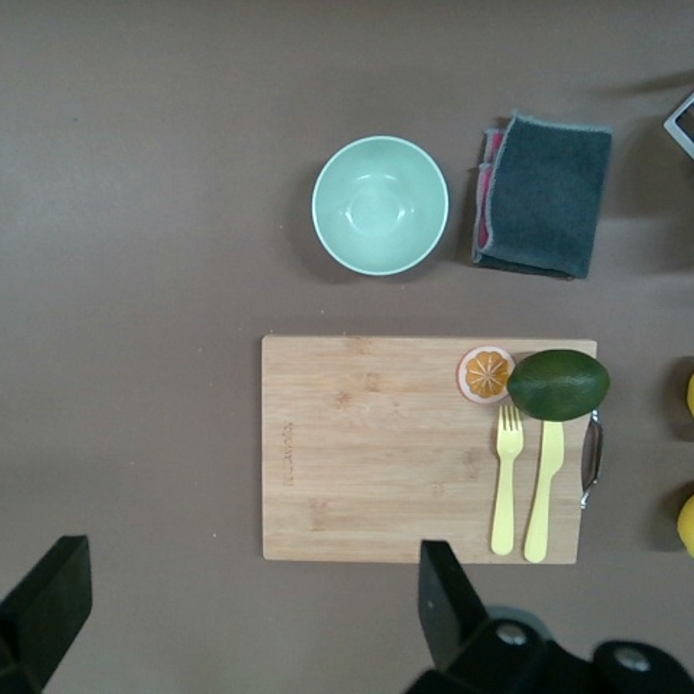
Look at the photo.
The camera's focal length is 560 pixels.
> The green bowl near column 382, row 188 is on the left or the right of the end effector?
right
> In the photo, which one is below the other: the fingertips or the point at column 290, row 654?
the point at column 290, row 654
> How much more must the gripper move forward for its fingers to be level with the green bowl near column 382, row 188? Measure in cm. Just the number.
39
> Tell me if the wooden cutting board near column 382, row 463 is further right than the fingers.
yes
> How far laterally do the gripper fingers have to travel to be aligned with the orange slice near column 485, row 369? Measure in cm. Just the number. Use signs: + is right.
+20
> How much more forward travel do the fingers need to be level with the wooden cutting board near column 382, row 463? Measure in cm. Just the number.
40
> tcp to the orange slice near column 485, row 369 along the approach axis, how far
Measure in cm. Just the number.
38
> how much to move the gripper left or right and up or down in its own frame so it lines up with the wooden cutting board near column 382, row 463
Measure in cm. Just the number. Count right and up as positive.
(+10, -10)
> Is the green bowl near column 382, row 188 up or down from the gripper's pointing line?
up
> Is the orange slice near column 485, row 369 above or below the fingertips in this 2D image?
above
